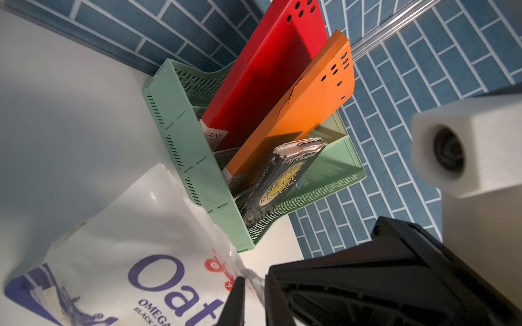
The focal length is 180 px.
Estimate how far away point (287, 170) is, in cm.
28.6
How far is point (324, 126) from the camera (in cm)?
44.3
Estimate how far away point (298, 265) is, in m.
0.11
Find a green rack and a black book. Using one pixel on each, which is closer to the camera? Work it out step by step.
Green rack: at (180, 88), depth: about 29.2 cm
Black book: at (292, 157), depth: about 25.4 cm
Compare the depths: 25.4 < 29.2
Closer: black book
